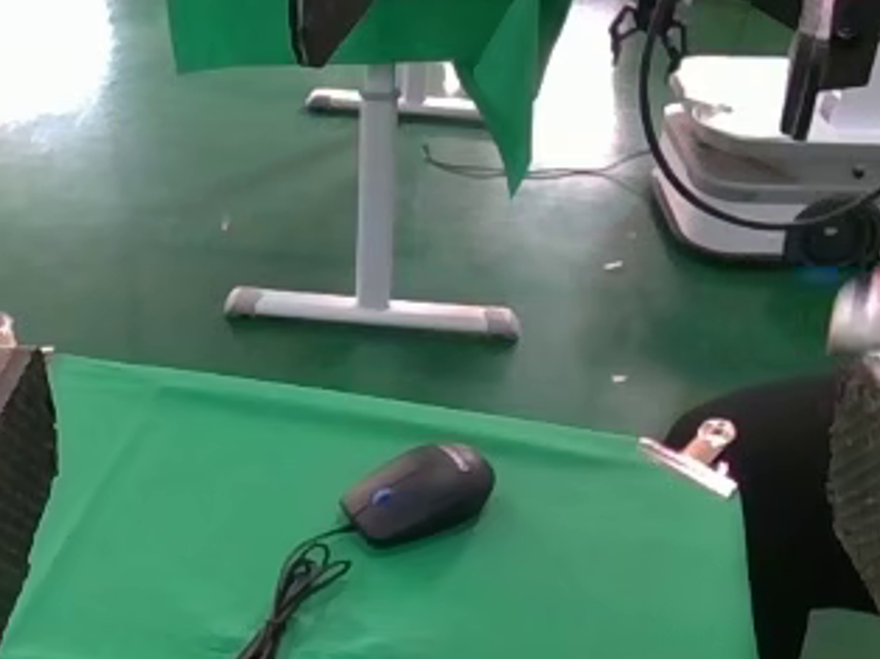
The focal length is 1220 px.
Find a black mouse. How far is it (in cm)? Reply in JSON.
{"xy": [421, 489], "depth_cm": 80.3}
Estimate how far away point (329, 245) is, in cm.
288.4
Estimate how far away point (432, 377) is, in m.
2.457
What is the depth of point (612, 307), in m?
2.690
